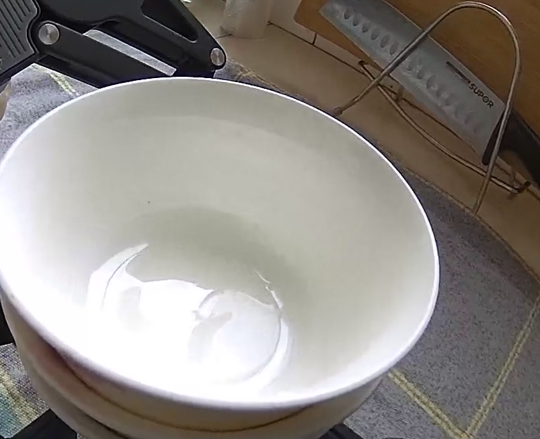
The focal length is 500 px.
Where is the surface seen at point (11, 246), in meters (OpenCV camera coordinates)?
(-0.055, 0.005, 0.098)

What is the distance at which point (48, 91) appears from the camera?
1.165ft

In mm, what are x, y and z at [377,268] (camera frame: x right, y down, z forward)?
(28, 12, 129)

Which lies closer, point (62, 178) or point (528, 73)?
point (62, 178)

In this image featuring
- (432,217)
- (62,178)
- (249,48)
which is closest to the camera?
(62,178)

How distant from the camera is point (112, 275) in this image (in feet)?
0.450

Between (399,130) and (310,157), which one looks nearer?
(310,157)

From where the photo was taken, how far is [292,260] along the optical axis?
0.149m

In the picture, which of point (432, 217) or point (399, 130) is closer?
point (432, 217)

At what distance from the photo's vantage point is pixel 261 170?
0.153 meters

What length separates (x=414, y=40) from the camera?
35.7cm

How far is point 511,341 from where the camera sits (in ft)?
0.974

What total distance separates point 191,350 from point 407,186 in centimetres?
7.3

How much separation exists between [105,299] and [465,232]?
0.969 ft

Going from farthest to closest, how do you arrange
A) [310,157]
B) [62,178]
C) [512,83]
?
[512,83]
[310,157]
[62,178]

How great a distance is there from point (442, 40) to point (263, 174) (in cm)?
27.4

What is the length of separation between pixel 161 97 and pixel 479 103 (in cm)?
28.0

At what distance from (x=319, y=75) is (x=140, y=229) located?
37.0cm

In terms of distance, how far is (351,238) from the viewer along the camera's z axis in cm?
14.0

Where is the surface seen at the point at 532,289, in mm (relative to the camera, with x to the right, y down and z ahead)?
(199, 44, 336)

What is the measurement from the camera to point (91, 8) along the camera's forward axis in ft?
0.486

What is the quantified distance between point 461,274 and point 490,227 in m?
0.056

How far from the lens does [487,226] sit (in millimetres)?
359
